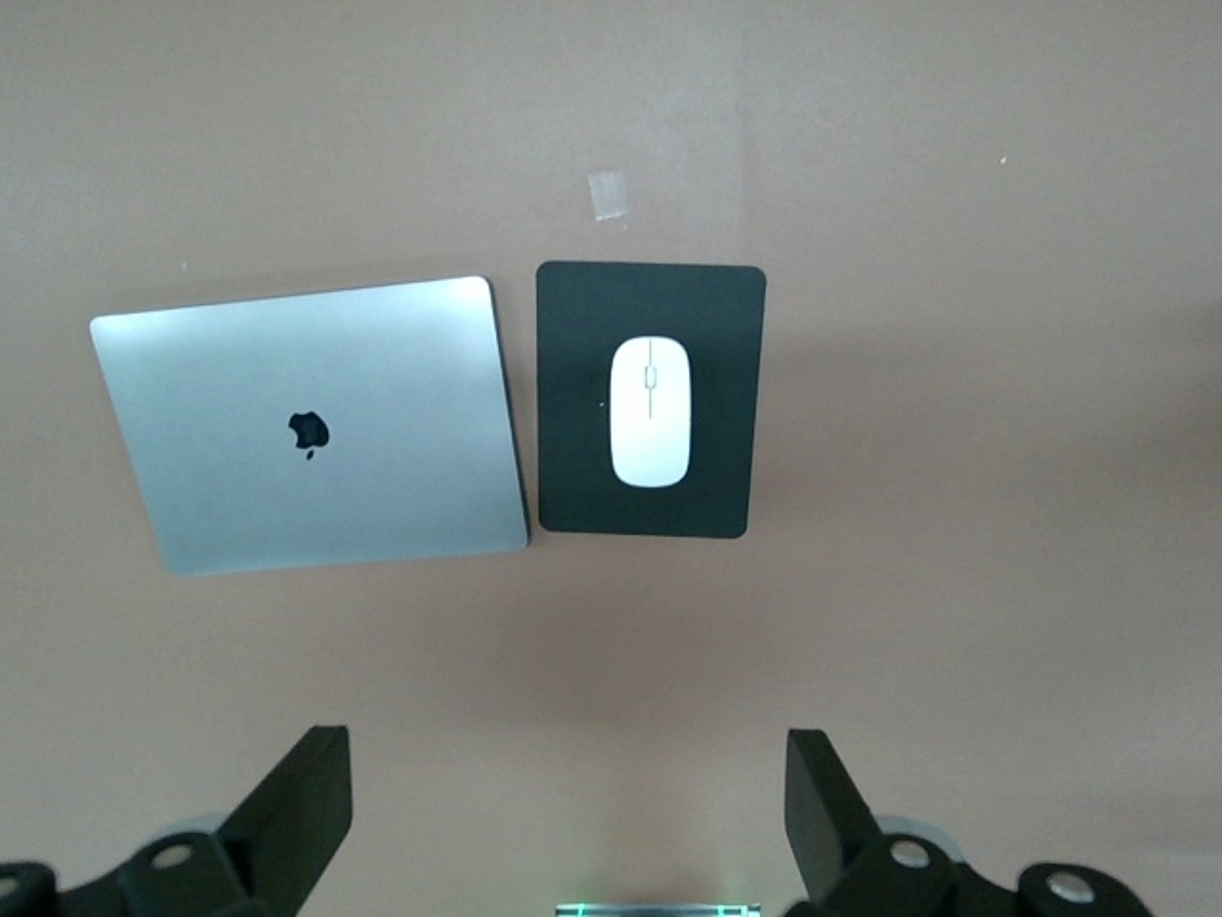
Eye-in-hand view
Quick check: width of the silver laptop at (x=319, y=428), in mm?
211 mm
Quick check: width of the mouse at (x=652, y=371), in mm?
60 mm
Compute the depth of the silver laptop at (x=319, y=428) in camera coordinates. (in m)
0.561 m
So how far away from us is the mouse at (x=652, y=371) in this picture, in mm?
541 mm
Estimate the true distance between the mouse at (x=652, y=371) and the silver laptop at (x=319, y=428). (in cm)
25.5 cm
